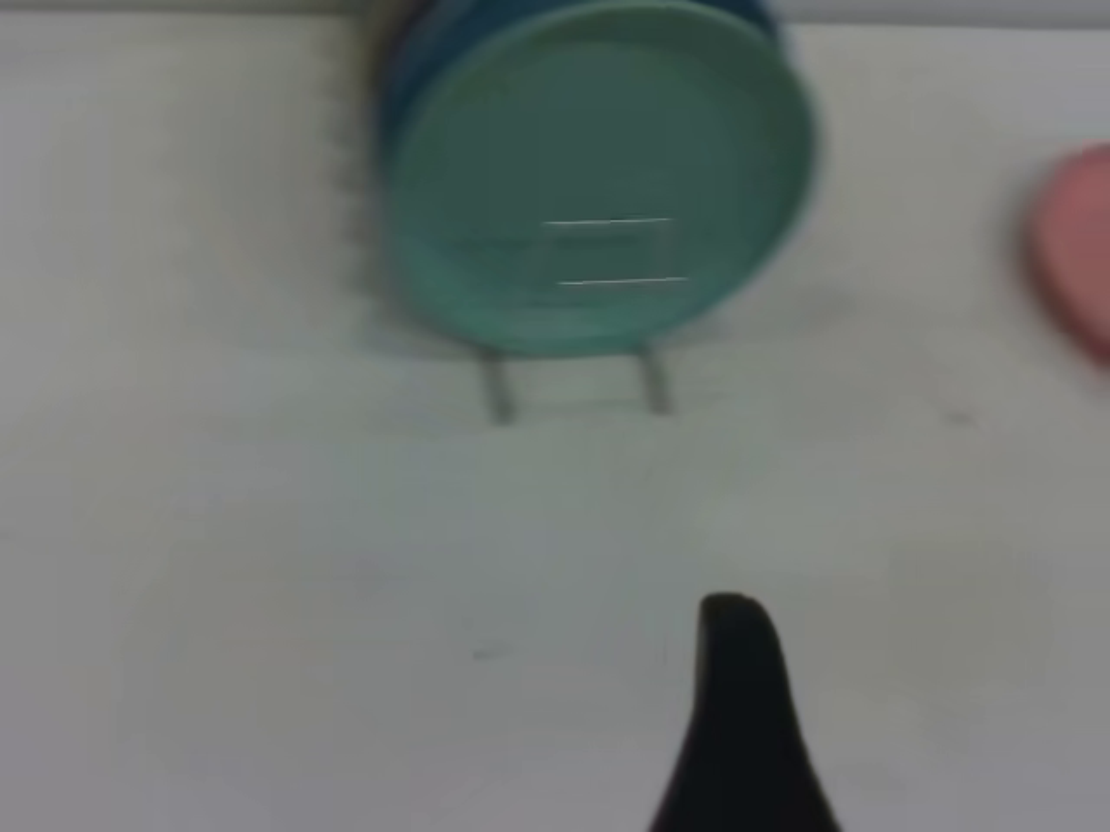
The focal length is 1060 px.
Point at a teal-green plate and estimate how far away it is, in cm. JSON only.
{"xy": [602, 172], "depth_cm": 48.0}
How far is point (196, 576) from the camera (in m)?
0.469
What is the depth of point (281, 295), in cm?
55.7
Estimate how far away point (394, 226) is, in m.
0.478
